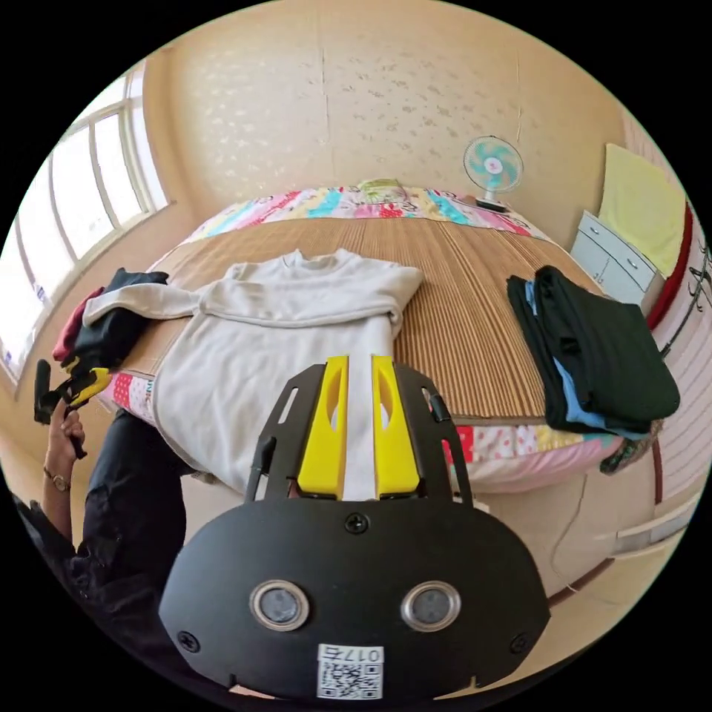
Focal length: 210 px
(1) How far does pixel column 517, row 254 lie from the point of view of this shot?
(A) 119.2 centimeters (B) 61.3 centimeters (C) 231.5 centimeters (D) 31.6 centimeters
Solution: (B)
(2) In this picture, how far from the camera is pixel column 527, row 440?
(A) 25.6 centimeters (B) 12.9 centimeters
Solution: (A)
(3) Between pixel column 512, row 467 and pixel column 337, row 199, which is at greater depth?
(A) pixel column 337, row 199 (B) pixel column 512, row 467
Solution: (A)
